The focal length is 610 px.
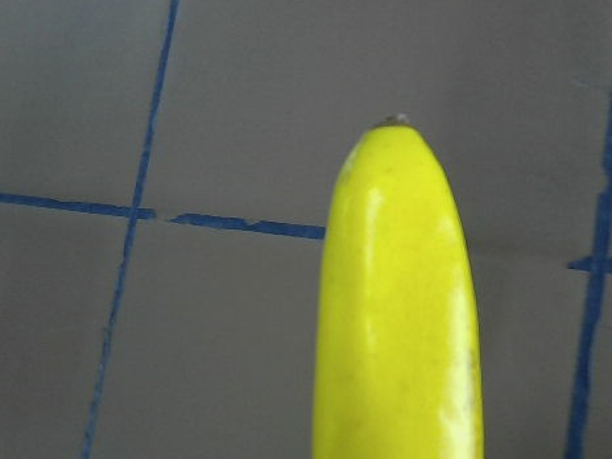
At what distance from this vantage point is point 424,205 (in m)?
0.15

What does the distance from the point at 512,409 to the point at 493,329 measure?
5.2cm

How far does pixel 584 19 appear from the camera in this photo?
0.41 m

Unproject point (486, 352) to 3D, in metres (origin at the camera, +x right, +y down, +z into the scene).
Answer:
(0.119, 0.082, 0.396)

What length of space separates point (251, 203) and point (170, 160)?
0.337ft

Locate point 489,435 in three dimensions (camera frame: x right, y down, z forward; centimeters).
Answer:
(11.9, 13.4, 38.4)

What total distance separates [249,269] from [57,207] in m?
0.25

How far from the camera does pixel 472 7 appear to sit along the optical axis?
1.476 feet

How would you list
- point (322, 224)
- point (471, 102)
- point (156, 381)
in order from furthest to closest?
point (156, 381) > point (322, 224) > point (471, 102)

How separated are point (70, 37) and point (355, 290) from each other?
0.63 m

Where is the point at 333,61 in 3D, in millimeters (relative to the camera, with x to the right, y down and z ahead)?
(22, -136, 501)

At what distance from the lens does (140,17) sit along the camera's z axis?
2.041 feet

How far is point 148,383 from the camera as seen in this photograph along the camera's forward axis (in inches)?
20.84

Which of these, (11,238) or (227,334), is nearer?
(227,334)

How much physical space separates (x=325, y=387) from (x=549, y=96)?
0.34 m

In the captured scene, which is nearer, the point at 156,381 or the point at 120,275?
the point at 156,381

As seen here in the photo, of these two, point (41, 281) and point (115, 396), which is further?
point (41, 281)

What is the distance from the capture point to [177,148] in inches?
22.22

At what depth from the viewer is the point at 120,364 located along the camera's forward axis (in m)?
0.55

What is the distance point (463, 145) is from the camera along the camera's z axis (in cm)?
43.2

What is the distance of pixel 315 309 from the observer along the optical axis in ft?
1.52

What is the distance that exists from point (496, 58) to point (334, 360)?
35.8cm

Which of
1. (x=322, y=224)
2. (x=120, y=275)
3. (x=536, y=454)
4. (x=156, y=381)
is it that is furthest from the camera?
(x=120, y=275)
